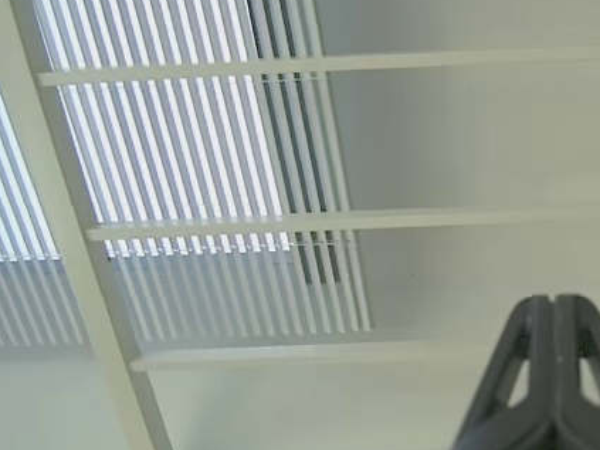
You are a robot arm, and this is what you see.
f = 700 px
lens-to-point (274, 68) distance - 0.891 m
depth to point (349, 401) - 1.130 m
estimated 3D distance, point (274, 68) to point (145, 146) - 0.212 m
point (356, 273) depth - 1.057 m
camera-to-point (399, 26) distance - 0.918 m
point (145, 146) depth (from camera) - 0.998 m
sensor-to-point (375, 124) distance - 0.988 m
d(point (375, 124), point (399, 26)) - 0.139 m
